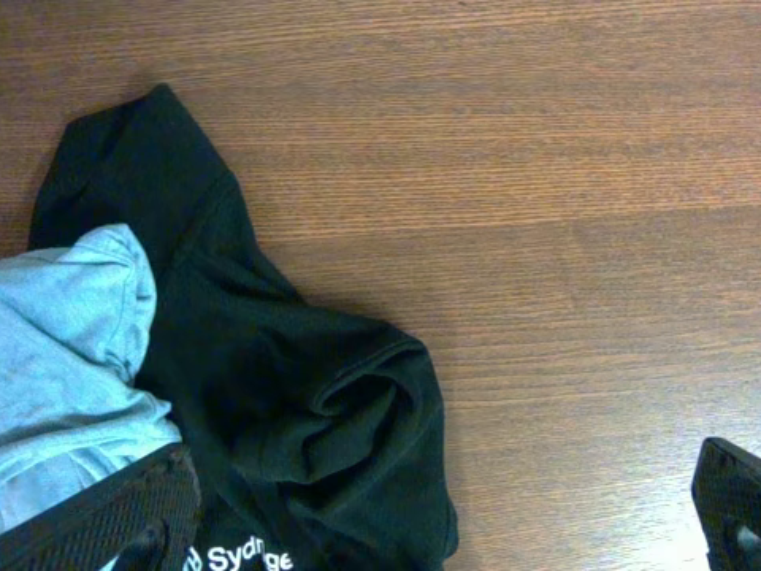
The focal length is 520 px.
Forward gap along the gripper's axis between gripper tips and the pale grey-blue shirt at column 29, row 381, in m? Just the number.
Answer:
0.120
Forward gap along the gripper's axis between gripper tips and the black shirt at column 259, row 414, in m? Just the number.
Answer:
0.137
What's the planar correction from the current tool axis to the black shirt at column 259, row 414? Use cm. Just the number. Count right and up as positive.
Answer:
-9.7, -10.3
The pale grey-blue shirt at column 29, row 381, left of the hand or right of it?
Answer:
left
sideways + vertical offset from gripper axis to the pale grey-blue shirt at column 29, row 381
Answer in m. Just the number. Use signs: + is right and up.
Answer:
-0.193, -0.070
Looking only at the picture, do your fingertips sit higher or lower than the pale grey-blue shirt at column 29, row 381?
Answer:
lower
